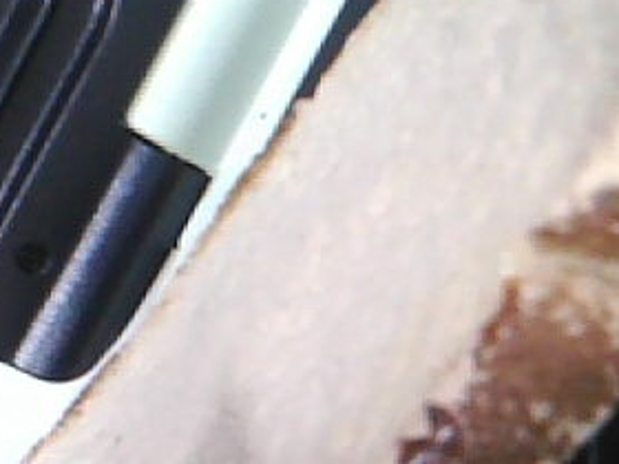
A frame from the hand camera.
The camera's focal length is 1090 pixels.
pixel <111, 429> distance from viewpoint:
16.3 cm
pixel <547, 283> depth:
9.6 cm
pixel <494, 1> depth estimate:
12.6 cm
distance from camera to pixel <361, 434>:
10.5 cm
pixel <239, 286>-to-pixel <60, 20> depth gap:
5.5 cm
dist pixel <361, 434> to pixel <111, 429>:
6.8 cm
